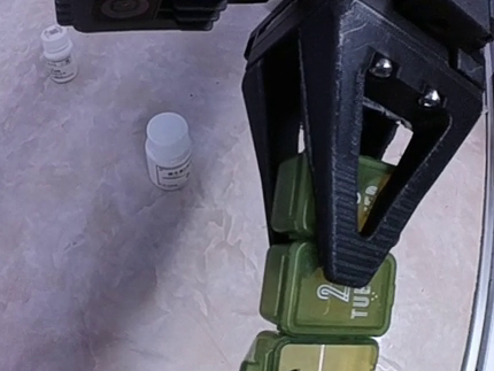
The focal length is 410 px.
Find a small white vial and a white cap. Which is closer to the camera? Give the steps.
Small white vial: pixel (168, 131), depth ~ 26.9 cm
White cap: pixel (55, 38), depth ~ 31.7 cm
Depths: 26.9 < 31.7
Answer: small white vial
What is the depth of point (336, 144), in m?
0.106
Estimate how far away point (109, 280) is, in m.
0.272
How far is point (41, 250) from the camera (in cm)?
27.4
